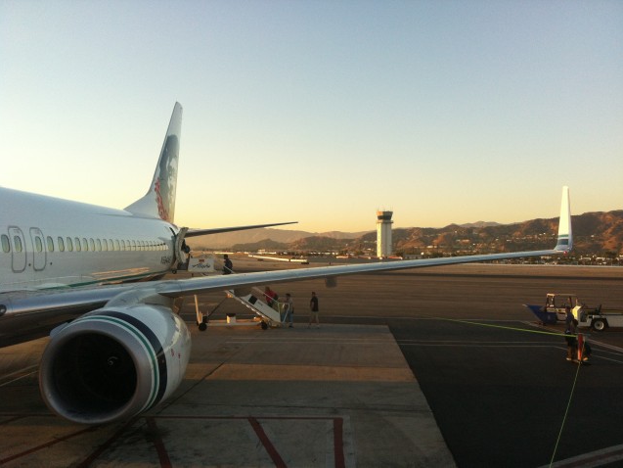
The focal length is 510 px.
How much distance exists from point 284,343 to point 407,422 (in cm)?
815

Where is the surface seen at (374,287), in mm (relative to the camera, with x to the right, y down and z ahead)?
(5017, 4280, 40847)

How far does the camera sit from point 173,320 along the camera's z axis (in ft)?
27.5

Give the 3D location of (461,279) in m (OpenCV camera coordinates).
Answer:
(14.95, 4.55, 50.92)

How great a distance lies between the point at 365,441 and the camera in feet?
25.7

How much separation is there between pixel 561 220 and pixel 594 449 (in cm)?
820

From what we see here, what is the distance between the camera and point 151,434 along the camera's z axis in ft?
26.7

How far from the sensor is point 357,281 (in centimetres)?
4844

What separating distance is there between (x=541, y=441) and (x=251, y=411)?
4.85 metres

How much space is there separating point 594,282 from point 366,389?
4673 cm

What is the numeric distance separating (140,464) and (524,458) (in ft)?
17.7

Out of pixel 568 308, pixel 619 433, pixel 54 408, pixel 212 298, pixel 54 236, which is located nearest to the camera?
pixel 54 408

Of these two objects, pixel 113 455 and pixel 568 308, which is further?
pixel 568 308

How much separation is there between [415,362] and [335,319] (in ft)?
29.0

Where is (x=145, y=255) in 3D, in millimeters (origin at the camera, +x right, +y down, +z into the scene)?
(-5422, 689, 16620)

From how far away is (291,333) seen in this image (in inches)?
729

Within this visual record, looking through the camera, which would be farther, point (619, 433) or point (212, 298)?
point (212, 298)

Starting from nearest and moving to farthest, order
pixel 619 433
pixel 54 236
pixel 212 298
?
1. pixel 619 433
2. pixel 54 236
3. pixel 212 298

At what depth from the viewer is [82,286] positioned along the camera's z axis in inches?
437

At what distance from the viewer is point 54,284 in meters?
9.84

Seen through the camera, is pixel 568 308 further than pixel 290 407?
Yes

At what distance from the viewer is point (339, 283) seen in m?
45.8

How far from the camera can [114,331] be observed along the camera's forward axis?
7.06 m
